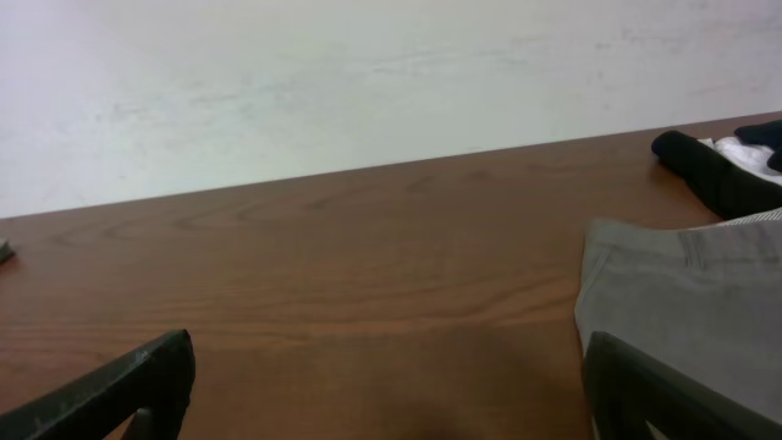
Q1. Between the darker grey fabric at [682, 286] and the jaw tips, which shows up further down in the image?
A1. the jaw tips

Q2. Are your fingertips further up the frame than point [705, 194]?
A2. no

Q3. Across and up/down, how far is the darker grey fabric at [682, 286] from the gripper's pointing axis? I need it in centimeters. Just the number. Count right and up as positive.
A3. (23.0, -10.5)

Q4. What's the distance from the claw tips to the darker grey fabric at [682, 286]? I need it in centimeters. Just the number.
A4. 31.5

